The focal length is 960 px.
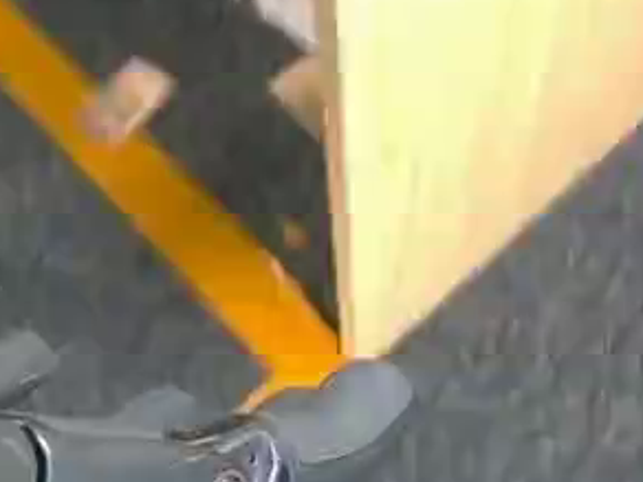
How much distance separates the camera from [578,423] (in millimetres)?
540

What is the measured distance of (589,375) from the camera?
553 mm

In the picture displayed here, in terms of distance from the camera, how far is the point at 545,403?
21.46 inches

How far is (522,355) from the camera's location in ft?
1.83

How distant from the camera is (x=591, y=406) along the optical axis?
545 millimetres
